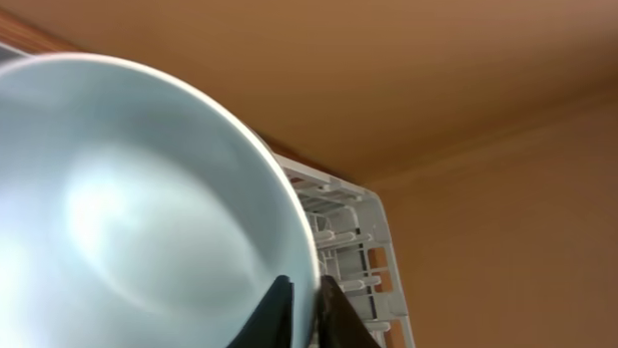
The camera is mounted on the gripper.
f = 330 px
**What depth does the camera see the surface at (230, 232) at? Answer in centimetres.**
Depth: 12.6 centimetres.

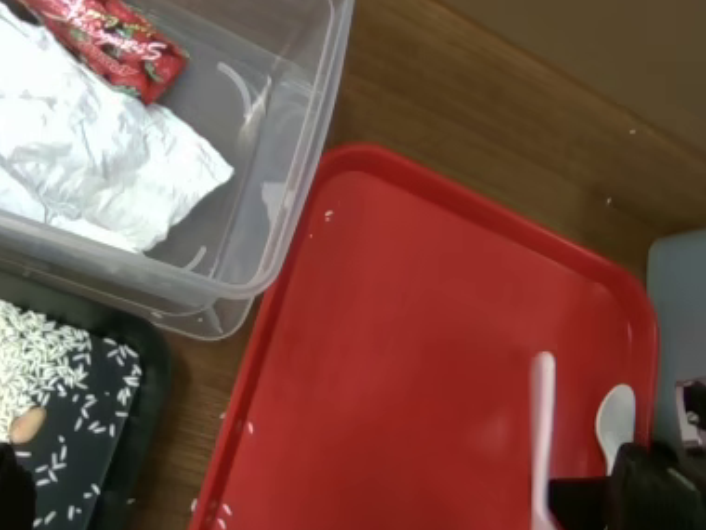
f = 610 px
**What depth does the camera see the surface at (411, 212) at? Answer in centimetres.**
Depth: 41.1 centimetres.

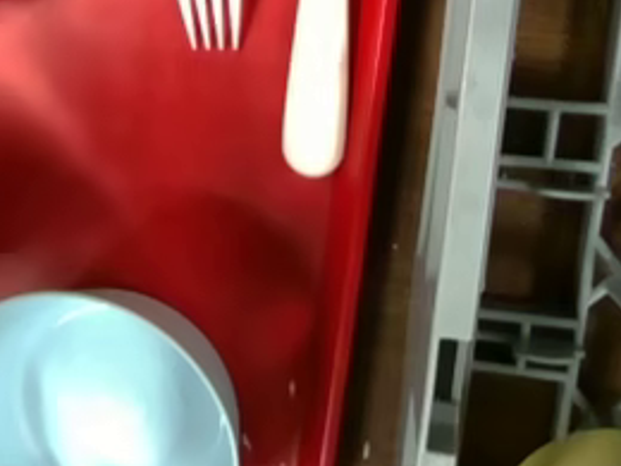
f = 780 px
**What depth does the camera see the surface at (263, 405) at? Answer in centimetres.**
Depth: 29.7 centimetres.

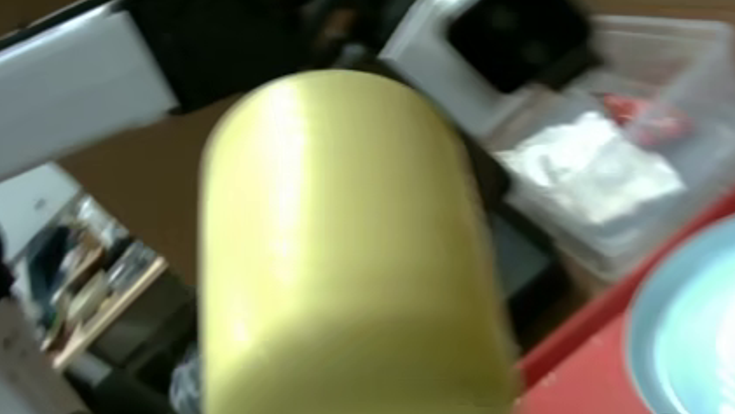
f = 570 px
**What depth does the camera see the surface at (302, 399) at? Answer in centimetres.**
Depth: 9.8 centimetres.

